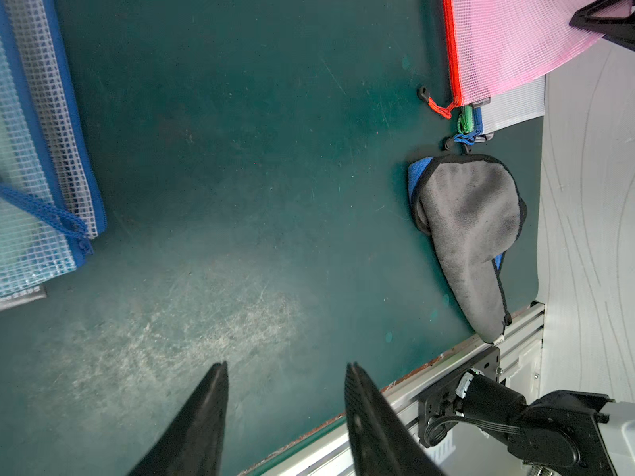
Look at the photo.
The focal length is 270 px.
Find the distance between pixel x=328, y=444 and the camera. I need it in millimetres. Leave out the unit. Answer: 271
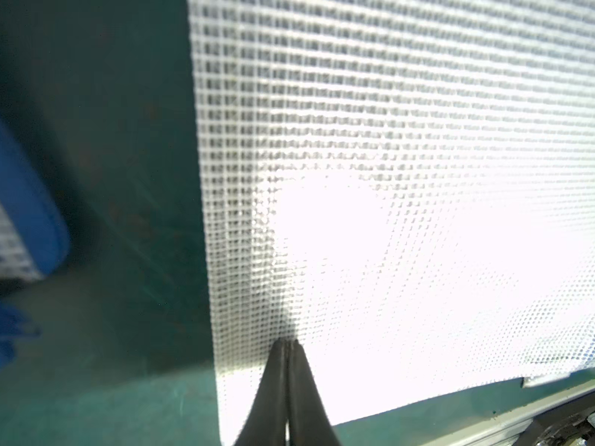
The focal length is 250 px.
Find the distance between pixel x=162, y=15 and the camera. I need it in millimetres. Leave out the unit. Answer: 42
